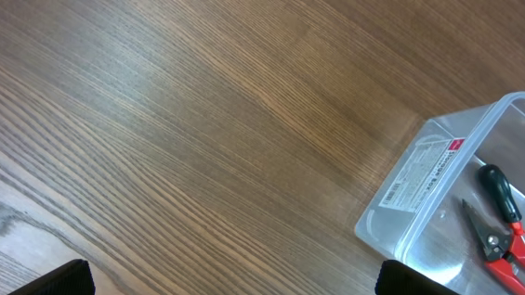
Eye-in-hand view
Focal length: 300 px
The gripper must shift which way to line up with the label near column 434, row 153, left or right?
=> right
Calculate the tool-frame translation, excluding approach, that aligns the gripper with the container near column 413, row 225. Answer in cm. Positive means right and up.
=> (+13.6, -6.8)
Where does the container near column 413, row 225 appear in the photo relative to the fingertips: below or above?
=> above
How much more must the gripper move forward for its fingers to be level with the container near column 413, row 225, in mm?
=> 116
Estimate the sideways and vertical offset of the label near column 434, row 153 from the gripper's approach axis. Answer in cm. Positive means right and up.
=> (+18.4, -3.8)
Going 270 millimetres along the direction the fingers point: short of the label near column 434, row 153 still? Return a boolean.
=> false
